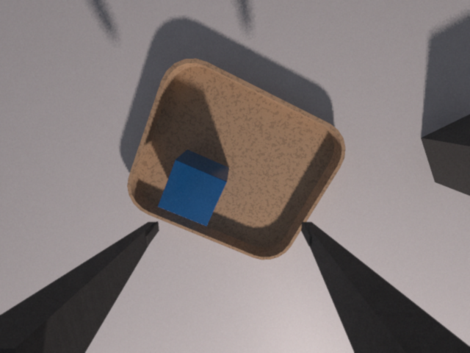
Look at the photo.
- Estimate the left/right move needed to align the gripper with the tray at [244, 141]. In centimetres, please. Leave out the unit. Count right as positive.
= 1.0
- Should the hand be moved left or right to match up with the block at [194, 187]?
= left
- Need to align with point [240, 156]: what's my horizontal and vertical correction in centimetres? Leave out the unit. Positive means right and up.
= 0.6, 3.3
- For alignment with the block at [194, 187], how much vertical motion in the tool frame does the gripper need in centimetres? Leave out the unit. Use signs: + is up.
= 1.6
- What translation, sideways and vertical only, points the jaws at point [275, 73] in centimetres? Leave out the unit. Positive means right and up.
= 3.4, 10.2
- displacement to point [47, 113], fingertip origin, gripper axes
In centimetres, please. Leave out the unit. Use signs: + is right and up and forward.
= -16.5, 7.0, 7.1
- Give me the range from the camera to the block at [194, 187]. In centimetres, please. Leave out the unit.
= 17.3
- If the gripper moves 20 cm in the direction it points, is it still short of the tray at [244, 141], or not? Return a boolean.
= false
